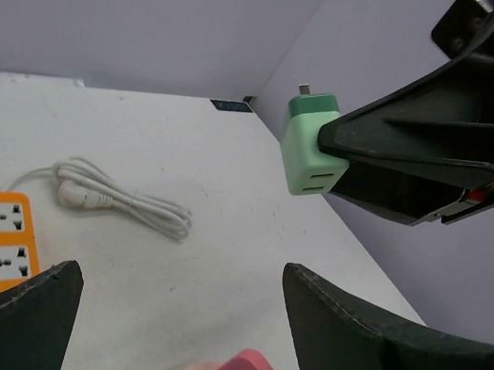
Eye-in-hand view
- With a depth crop keeping only points farther than some threshold, which of the sage-green block-shaped plastic plug or the orange plastic power strip could be kept while the other is removed?
- The orange plastic power strip.
- Someone faces the lens and wants the sage-green block-shaped plastic plug. Starting from the orange plastic power strip, which way should they reach, their left or right?
- Left.
- To make the orange plastic power strip as far from the camera as the sage-green block-shaped plastic plug, which way would the orange plastic power strip need to move, toward the camera or away from the camera?
- Toward the camera.
- Turn the image a quarter turn anticlockwise: which of the orange plastic power strip or the sage-green block-shaped plastic plug is then nearer the left-hand edge?
- The sage-green block-shaped plastic plug.
- Would a sideways shift to the camera's right take the gripper away from or toward the sage-green block-shaped plastic plug?
- Toward.
